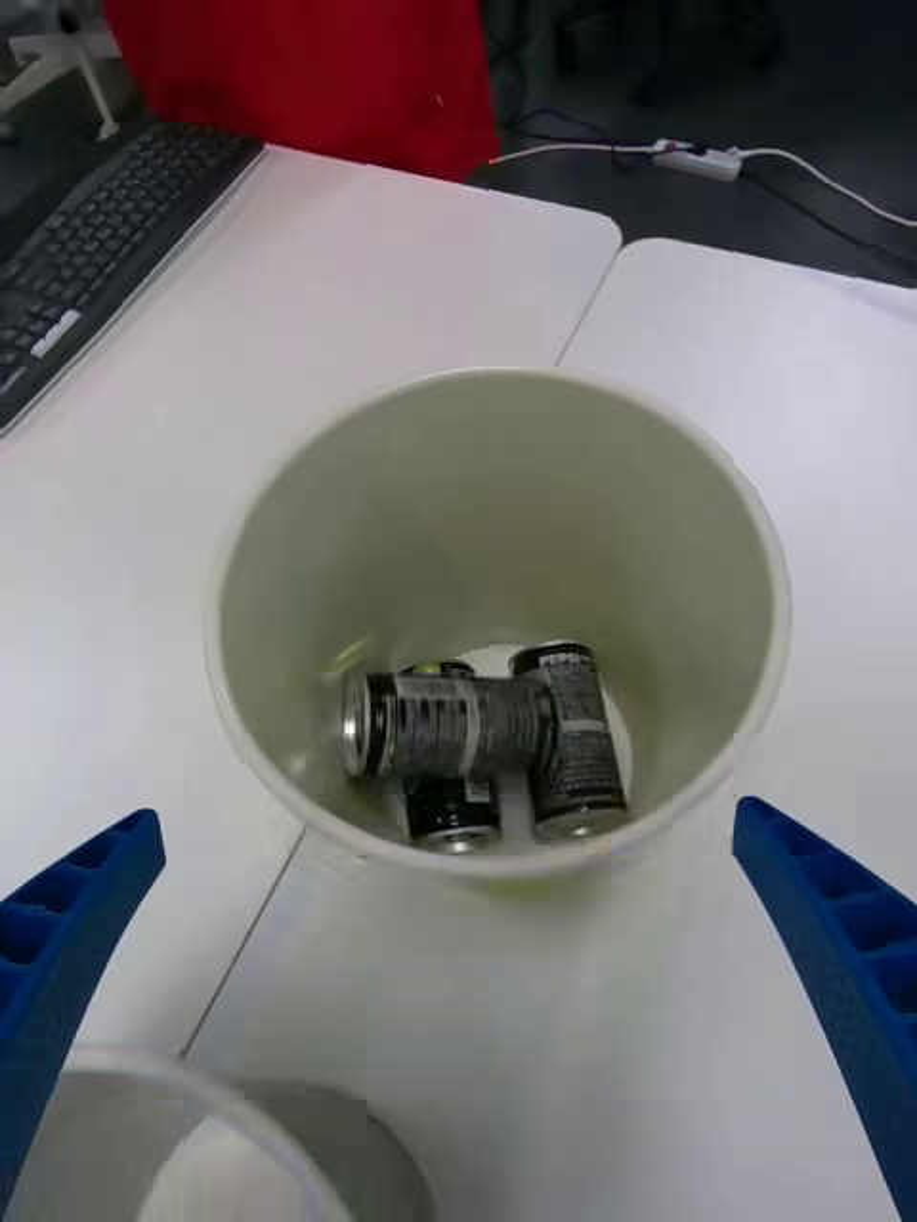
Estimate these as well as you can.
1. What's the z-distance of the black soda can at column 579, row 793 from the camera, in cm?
38.4
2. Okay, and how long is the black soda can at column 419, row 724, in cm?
11.1
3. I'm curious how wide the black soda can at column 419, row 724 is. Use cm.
5.1
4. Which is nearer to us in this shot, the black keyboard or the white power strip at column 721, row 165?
black keyboard
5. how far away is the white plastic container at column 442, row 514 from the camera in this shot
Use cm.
37.8
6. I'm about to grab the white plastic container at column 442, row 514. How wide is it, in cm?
20.2
